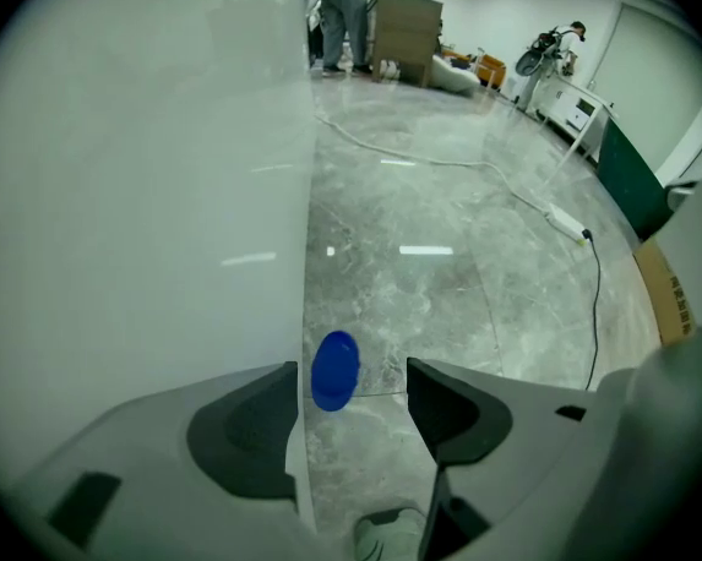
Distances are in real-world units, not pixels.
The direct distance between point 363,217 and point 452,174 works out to 35.3 cm.
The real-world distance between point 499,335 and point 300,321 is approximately 36.4 cm.
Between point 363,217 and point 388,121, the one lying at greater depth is point 388,121.
